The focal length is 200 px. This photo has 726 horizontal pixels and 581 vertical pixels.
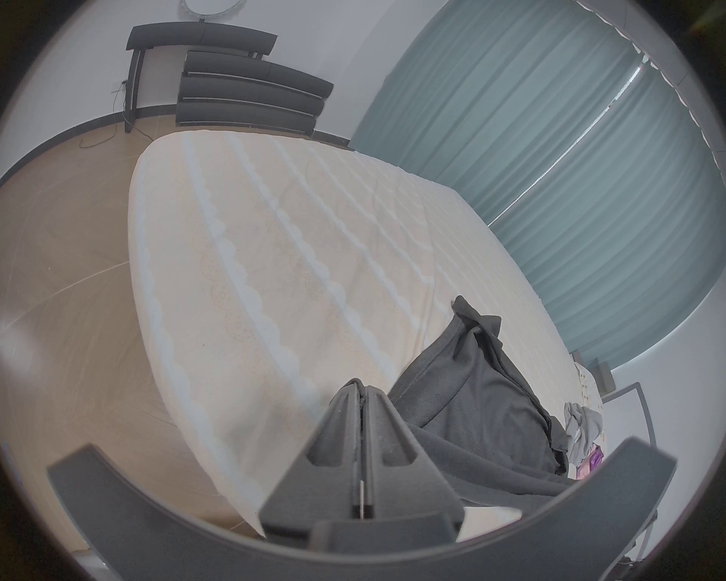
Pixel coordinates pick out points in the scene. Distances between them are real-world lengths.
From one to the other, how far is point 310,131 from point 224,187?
1956mm

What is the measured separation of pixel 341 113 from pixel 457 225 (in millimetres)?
1852

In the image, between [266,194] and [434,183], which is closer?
[266,194]

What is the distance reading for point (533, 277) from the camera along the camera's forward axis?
1.187 meters

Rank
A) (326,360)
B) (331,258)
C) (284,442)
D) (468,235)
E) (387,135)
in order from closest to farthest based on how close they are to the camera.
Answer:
(284,442), (326,360), (331,258), (468,235), (387,135)

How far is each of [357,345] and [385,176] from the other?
48.0 centimetres

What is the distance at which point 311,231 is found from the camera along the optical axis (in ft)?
0.732

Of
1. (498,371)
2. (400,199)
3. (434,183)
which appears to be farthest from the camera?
(434,183)

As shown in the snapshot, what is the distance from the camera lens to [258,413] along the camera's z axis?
0.360 ft

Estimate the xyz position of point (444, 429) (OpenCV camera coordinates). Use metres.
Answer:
(0.085, 0.144, 0.167)

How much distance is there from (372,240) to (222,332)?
21.8 centimetres

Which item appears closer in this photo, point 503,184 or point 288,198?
point 288,198

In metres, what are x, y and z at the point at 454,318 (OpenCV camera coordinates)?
(0.138, 0.041, 0.276)

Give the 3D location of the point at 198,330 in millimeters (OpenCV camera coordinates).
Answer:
(-119, 29, 115)

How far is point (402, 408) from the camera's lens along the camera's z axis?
0.155 m

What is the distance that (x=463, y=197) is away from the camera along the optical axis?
135.7 cm

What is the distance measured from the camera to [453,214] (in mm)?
671

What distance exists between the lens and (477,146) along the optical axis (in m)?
1.136

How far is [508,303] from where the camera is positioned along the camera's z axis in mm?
483

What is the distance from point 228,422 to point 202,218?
18.4 cm

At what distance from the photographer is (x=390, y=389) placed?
0.169 metres

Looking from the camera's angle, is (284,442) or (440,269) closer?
(284,442)

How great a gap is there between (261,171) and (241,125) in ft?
5.496
